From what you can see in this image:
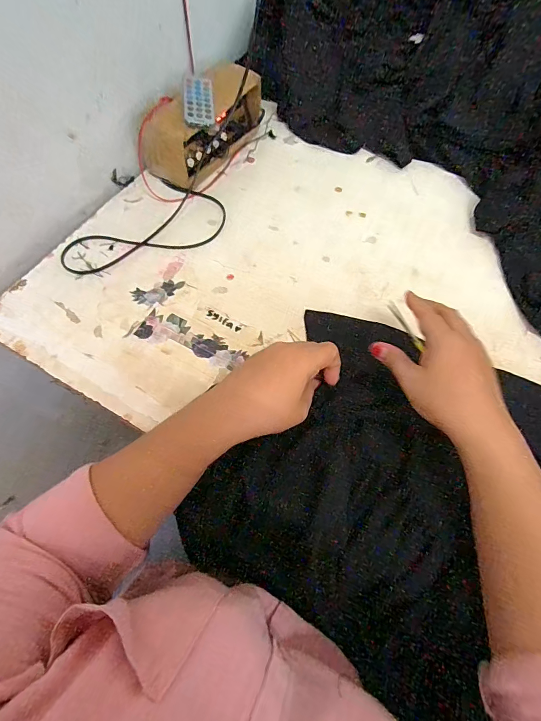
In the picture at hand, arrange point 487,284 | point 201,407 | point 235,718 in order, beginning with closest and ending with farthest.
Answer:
point 235,718
point 201,407
point 487,284

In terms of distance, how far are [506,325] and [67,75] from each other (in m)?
0.551

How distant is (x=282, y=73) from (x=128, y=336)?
49.2 cm

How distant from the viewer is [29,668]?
197 millimetres

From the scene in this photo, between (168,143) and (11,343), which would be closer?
(11,343)

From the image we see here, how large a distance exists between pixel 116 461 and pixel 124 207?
35.8 centimetres

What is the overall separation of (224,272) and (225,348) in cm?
10.7

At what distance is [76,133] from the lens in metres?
0.422

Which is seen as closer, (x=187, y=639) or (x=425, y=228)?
(x=187, y=639)

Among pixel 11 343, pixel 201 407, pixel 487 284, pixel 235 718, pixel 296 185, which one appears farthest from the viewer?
pixel 296 185

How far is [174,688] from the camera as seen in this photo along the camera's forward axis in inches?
7.74

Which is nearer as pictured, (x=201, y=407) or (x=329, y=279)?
(x=201, y=407)

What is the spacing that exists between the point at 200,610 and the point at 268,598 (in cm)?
10.9

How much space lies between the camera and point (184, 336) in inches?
16.27

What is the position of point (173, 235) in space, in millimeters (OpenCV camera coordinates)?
(-126, -162, 475)

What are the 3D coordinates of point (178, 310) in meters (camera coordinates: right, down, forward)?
(-0.108, -0.058, 0.429)

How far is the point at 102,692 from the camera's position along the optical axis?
187mm

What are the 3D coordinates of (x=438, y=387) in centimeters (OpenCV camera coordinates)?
(13.1, 2.1, 29.1)

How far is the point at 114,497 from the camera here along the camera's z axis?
28.3 cm

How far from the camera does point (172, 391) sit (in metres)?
0.386

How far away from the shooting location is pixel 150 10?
0.436m

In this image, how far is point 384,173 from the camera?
0.546 m

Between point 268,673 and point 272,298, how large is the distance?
34.3cm
